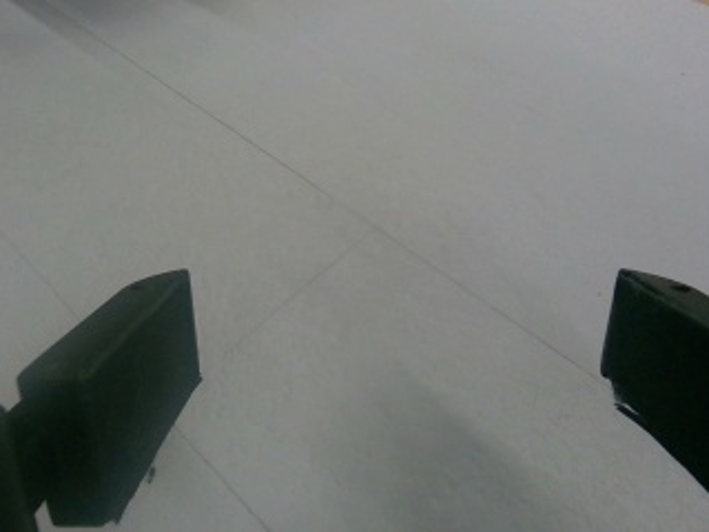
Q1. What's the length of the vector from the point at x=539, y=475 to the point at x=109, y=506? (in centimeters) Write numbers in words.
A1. Eleven centimetres.

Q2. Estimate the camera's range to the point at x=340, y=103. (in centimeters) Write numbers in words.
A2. Twenty-two centimetres.

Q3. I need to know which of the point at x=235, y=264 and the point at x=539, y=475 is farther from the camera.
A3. The point at x=235, y=264.

